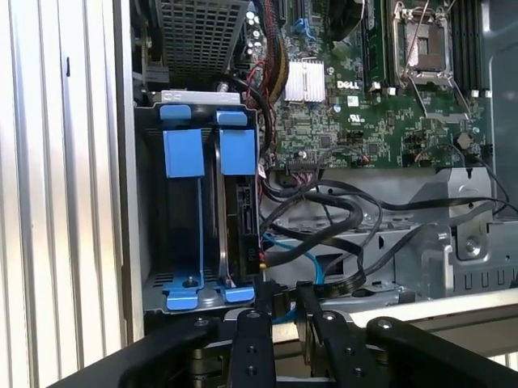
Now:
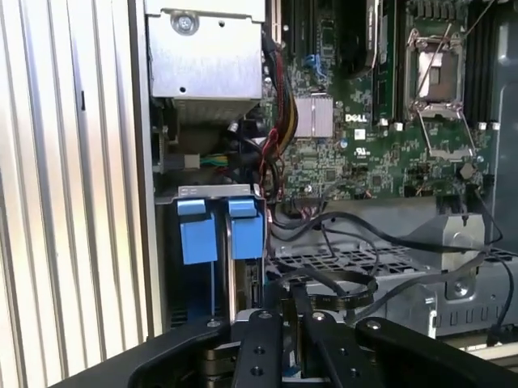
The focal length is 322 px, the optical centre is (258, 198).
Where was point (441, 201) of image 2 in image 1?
hidden
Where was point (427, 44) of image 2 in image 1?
[413, 15]
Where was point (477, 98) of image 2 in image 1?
[467, 68]
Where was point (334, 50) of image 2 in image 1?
[322, 18]
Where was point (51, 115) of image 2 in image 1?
[34, 77]
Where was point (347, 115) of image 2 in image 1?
[339, 82]
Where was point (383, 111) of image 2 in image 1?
[374, 75]
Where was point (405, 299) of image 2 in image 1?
[413, 251]
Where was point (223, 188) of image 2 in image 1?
[210, 96]
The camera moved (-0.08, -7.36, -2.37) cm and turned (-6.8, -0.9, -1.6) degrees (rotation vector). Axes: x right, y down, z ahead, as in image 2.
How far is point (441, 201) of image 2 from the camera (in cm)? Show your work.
In image 1: hidden, so can't triangulate
Depth ≈ 40.5 cm
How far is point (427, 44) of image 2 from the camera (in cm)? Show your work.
In image 1: (413, 15)
Lens distortion: small
Without the rotation = (413, 15) rotated by (6.8, 0.9, 1.6) degrees = (438, -36)
Parallax in y = -36 - 44 = -80 px
Pixels from centre = -36 - 198 = -234 px
Depth = (focal length × move down - pixels from centre × move ahead) / parallax = (322 × (-7.36) - (-234) × (-2.37)) / (-80) = (-2369.92 - 554.58) / (-80) = -2924.5 / (-80) = 36.6 cm
